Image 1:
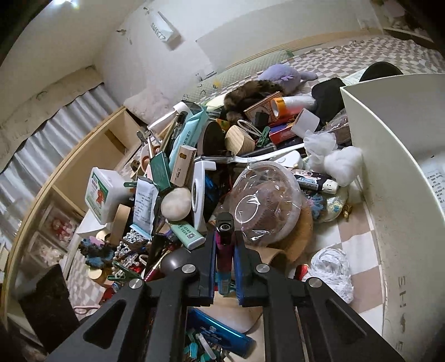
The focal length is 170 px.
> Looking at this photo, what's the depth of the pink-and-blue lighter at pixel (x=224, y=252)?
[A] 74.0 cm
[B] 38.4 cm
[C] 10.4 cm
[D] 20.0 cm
C
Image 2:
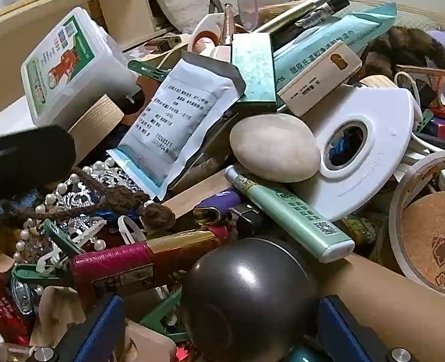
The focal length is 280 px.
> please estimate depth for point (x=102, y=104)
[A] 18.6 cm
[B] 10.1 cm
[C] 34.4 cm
A
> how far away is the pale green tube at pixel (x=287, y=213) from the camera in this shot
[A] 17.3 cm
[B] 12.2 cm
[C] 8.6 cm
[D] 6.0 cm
B
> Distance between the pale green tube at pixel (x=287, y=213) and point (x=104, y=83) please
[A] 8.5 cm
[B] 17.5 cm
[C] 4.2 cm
B
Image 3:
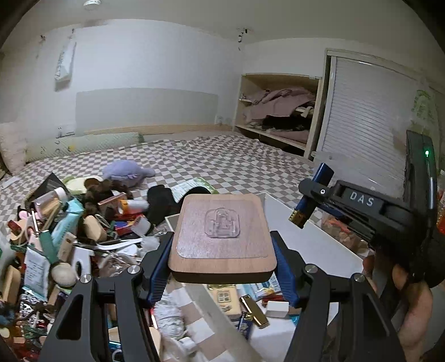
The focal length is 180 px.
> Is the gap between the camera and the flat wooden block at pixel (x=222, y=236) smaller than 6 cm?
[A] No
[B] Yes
A
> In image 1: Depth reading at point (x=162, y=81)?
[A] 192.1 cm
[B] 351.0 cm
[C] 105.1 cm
C
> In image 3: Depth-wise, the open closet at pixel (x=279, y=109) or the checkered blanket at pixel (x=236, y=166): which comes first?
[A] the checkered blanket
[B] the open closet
A
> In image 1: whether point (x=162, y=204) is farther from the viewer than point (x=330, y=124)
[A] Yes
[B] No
A
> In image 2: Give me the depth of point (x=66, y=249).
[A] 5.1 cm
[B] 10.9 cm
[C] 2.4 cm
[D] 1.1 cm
B
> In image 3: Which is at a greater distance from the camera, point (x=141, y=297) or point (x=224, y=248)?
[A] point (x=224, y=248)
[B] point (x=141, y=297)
A
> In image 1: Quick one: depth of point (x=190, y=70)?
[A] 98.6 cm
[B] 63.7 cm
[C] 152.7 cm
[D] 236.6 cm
A
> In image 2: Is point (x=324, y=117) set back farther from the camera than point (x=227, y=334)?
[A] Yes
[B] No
A
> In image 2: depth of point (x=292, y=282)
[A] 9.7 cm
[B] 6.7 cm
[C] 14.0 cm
A
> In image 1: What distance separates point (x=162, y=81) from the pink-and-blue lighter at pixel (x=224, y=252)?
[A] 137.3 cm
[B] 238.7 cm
A
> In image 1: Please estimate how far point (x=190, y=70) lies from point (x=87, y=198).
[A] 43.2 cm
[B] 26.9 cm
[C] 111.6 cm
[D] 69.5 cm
C
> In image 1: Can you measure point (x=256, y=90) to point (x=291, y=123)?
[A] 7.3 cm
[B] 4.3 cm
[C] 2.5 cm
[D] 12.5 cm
D
